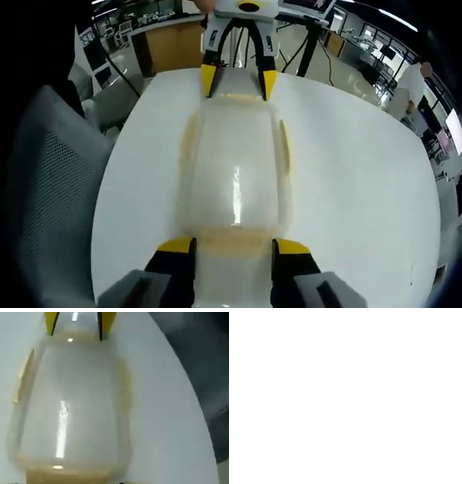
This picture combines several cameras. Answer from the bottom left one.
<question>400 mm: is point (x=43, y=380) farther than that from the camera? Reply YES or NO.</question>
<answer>NO</answer>
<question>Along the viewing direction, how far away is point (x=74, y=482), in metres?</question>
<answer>0.12 m</answer>
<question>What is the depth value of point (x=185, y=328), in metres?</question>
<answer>0.31 m</answer>
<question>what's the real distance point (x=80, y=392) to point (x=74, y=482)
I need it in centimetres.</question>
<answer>10 cm</answer>
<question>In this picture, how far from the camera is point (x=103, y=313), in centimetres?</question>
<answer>21 cm</answer>
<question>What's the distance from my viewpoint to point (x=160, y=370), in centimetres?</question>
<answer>25 cm</answer>
